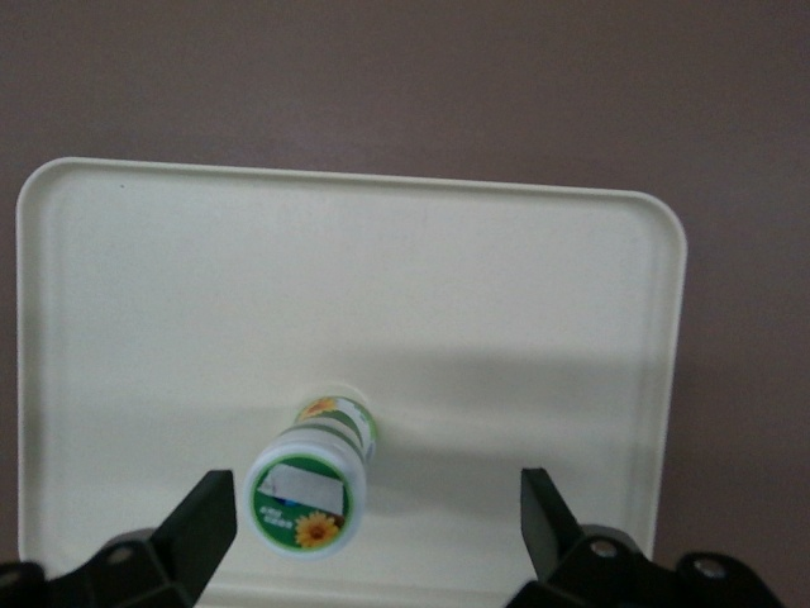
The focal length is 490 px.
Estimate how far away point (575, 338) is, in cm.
28.7
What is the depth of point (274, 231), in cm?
28.5
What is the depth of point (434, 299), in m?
0.29
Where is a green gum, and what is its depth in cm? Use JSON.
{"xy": [310, 492], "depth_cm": 19.8}
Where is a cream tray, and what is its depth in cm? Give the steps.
Location: (506, 291)
Endpoints: (18, 375), (667, 414)
Apparent span = sqrt((667 - 18)^2 + (414 - 375)^2) = 650 px
Physical span: about 38.7 cm
Depth = focal length * physical span / apparent span = 490 * 38.7 / 650 = 29.2 cm
